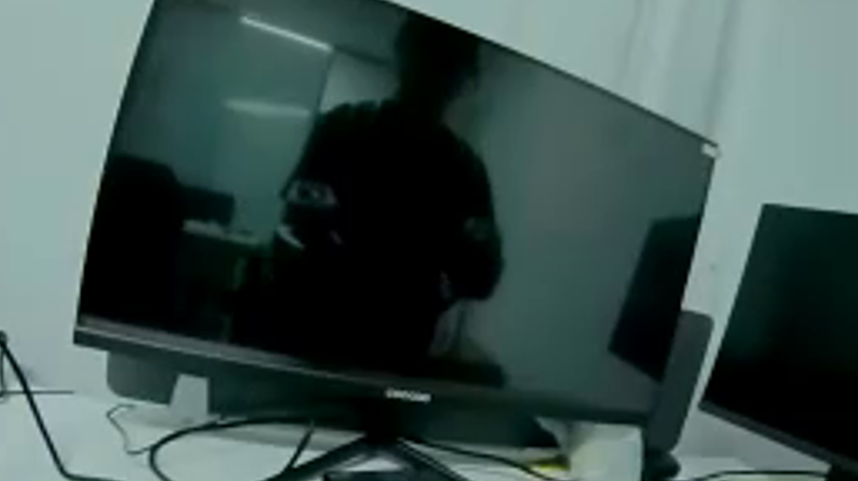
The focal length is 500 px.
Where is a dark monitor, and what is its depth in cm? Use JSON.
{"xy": [348, 198], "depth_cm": 43.2}
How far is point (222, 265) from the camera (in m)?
0.399
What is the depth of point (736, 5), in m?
0.850
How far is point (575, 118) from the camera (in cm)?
50.3
